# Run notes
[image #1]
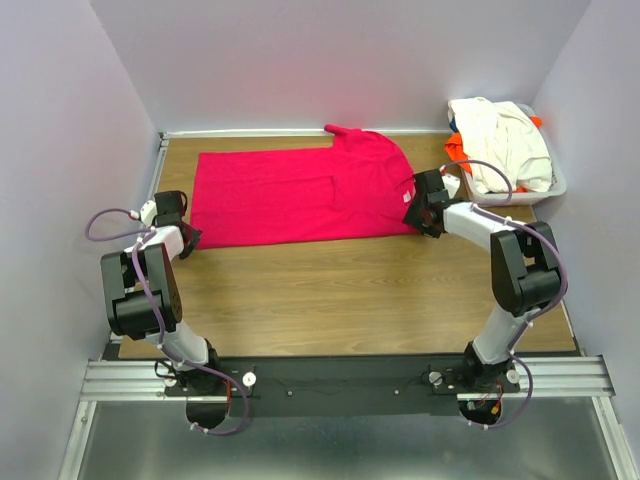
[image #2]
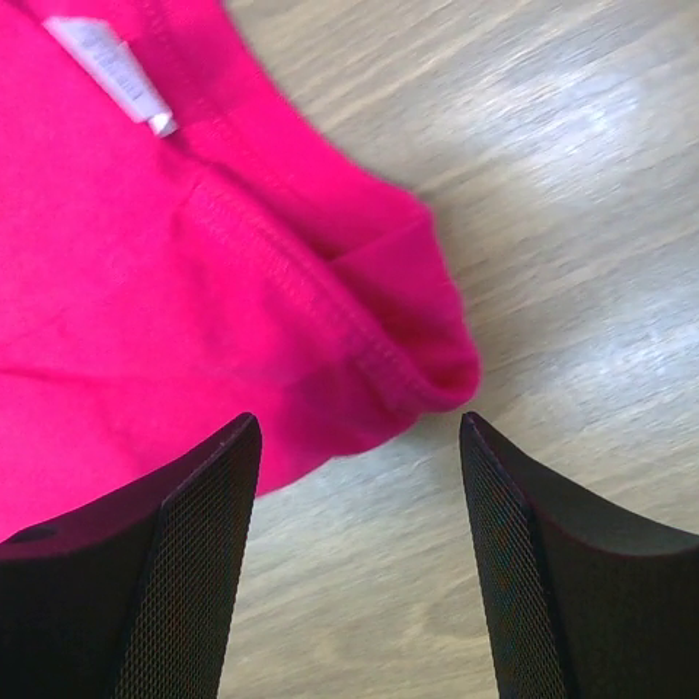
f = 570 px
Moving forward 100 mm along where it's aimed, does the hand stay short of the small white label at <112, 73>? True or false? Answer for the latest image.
false

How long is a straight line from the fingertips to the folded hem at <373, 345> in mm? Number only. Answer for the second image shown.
22

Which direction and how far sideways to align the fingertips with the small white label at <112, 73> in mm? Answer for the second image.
60 to the left

